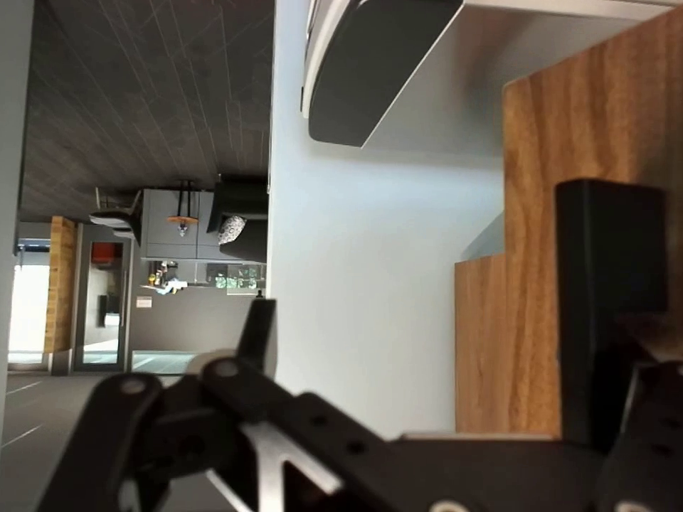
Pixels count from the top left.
(1) depth check: pixel x=208, y=331 vs pixel x=86, y=101, which is farther
Solution: Pixel x=208, y=331 is further.
(2) Where along the depth axis is pixel x=65, y=193, counting from the camera?
Solution: The depth is 19.6 feet.
(3) What's the depth to pixel x=356, y=316?
Solution: 2.8 feet from the camera.
